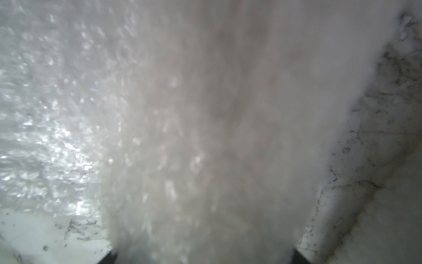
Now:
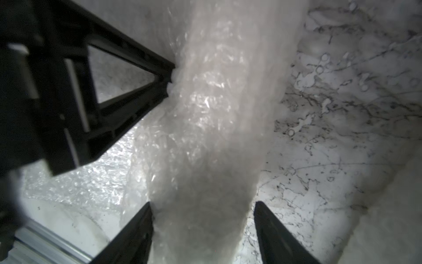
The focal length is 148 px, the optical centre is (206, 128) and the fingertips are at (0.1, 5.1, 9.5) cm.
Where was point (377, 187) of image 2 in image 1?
[388, 160]
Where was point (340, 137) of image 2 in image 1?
[365, 98]
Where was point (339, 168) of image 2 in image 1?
[357, 137]
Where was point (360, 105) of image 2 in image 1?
[394, 58]
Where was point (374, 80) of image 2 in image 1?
[413, 28]
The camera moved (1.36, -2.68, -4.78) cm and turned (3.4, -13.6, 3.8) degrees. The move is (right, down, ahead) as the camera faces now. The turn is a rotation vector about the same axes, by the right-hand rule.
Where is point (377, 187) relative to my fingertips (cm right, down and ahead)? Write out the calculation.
Same point in image 1: (388, 160)
Lens distortion: small
Corrected for the turn = (388, 160) rotated by (-3.4, 13.6, -3.8) degrees = (525, 167)
Parallax in x = 525 - 377 = 148 px
Pixels from centre = 525 - 206 = 319 px
Depth = (focal length · move right - pixels from centre · move ahead) / parallax = (148 · 1.36 - 319 · (-4.78)) / 148 = (201.28 - (-1524.82)) / 148 = 1726.1 / 148 = 11.7 cm
Right of the camera ≈ 13.6 cm
Down from the camera ≈ 4.3 cm
From the fingertips = (right, down, depth) - fingertips = (13.6, 4.3, 11.7) - (0.1, 5.1, 9.5) = (13.5, -0.8, 2.2) cm
Between the fingers? no
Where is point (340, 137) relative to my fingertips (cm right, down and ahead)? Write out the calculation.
Same point in image 1: (365, 98)
Lens distortion: small
Corrected for the turn = (365, 98) rotated by (-3.4, 13.6, -3.8) degrees = (462, 82)
Parallax in x = 462 - 340 = 122 px
Pixels from centre = 462 - 206 = 256 px
Depth = (focal length · move right - pixels from centre · move ahead) / parallax = (148 · 1.36 - 256 · (-4.78)) / 122 = (201.28 - (-1223.68)) / 122 = 1424.96 / 122 = 11.7 cm
Right of the camera = (x - centre x) · depth / focal length = (340 - 206) · 11.7 / 148 = 10.6 cm
Down from the camera = (y - centre y) · depth / focal length = (137 - 128) · 11.7 / 148 = 0.7 cm
From the fingertips = (right, down, depth) - fingertips = (10.6, 0.7, 11.7) - (0.1, 5.1, 9.5) = (10.5, -4.4, 2.2) cm
Between the fingers? no
